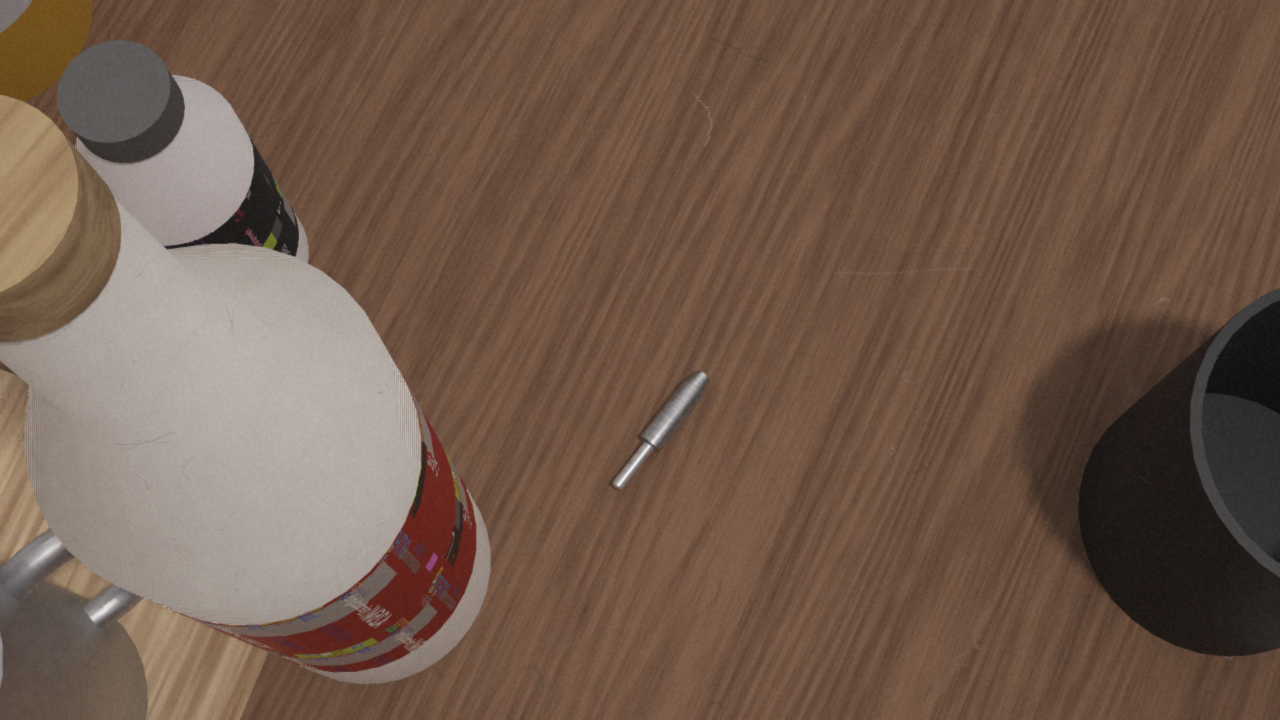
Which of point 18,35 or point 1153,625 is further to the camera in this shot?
point 18,35

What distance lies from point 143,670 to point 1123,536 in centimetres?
30.4

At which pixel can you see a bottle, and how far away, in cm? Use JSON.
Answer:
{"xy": [174, 152], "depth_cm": 41.7}

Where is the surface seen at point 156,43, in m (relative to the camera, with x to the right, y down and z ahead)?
(-0.173, -0.113, 0.545)

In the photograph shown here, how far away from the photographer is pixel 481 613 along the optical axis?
0.485m

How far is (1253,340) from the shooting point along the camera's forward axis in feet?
1.451

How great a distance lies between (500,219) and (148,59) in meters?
0.148

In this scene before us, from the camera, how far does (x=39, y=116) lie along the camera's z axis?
0.671 feet

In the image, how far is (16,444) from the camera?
1.648 feet

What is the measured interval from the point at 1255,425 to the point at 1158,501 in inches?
3.92

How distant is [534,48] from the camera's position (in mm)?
543

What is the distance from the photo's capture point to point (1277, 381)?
18.74 inches

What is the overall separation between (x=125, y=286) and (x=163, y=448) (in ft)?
0.159

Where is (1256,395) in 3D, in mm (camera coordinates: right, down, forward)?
(199, 11, 492)

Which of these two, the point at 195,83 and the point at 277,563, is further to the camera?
the point at 195,83

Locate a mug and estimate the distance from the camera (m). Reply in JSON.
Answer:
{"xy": [64, 644], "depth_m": 0.416}

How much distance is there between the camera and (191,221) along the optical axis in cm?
43.3

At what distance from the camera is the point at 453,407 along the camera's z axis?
19.86 inches

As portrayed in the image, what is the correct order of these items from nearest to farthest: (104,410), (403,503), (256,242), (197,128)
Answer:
(104,410), (403,503), (197,128), (256,242)
